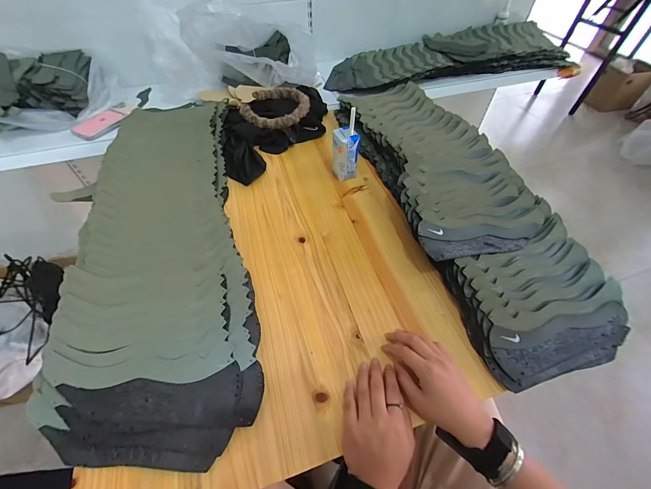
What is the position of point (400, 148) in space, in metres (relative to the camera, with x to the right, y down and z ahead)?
(0.165, -0.210, 0.651)

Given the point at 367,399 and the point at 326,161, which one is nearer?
the point at 367,399

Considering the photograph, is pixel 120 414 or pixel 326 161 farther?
pixel 326 161

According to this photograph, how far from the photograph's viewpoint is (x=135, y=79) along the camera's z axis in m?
1.079

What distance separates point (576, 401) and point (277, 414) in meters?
1.381

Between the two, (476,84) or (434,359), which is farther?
(476,84)

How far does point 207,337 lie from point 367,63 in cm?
107.2

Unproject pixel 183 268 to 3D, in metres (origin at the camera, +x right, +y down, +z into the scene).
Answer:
(-0.231, 0.039, 0.480)

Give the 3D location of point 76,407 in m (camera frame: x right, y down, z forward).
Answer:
(-0.316, 0.206, 0.376)

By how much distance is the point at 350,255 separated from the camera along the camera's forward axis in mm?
552

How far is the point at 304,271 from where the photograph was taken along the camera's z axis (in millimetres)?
527

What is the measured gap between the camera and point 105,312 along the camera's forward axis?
44.0 centimetres

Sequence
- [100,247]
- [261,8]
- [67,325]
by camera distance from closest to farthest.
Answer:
[67,325]
[100,247]
[261,8]

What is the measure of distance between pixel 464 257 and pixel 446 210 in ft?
0.341

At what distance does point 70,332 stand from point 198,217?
248 mm

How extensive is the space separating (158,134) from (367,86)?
60.8 cm

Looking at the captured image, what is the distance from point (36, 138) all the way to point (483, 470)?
116.9 centimetres

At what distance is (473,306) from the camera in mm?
460

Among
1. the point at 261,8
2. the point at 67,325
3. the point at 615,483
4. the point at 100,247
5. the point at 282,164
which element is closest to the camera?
the point at 67,325

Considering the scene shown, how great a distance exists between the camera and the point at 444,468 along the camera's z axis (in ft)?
1.813

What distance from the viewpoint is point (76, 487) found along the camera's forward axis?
1.136 feet

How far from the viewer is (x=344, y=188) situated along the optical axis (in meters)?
0.665

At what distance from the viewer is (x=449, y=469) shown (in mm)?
542
